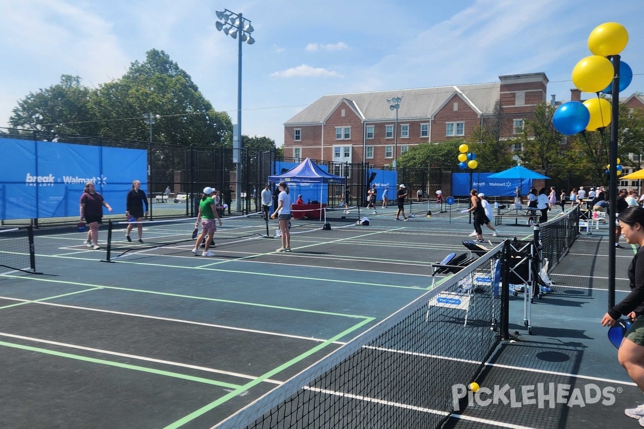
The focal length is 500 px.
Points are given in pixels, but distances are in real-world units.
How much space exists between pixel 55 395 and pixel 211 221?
9057 mm

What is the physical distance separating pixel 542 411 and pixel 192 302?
5.78m

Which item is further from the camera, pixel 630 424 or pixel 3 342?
pixel 3 342

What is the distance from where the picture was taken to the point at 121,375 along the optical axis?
17.7ft

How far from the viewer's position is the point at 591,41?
6238mm

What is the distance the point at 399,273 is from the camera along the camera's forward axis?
37.8ft

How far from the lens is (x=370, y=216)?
31062 millimetres

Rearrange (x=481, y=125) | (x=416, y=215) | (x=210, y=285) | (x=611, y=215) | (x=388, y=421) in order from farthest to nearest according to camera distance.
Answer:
(x=481, y=125), (x=416, y=215), (x=210, y=285), (x=611, y=215), (x=388, y=421)

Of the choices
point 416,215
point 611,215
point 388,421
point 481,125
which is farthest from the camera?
point 481,125

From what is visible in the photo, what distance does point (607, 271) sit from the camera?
1212 cm

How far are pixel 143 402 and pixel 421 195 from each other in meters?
47.1

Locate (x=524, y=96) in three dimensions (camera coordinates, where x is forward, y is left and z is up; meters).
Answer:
(59.09, -23.75, 13.87)

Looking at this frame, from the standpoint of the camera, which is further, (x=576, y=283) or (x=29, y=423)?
(x=576, y=283)

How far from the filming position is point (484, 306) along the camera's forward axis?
25.3 feet

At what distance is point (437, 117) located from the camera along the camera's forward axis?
6731 cm

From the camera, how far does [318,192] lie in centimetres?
3794

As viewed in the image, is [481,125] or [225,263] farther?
[481,125]

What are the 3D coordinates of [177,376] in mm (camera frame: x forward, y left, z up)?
(5352, 1536, -1724)

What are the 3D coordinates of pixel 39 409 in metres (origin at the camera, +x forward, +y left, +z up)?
(4.55, 2.55, -1.77)

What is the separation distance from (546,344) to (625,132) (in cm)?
5031

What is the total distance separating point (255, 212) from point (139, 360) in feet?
82.8

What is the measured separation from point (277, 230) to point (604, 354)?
1427 cm

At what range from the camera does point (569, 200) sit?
44031 mm
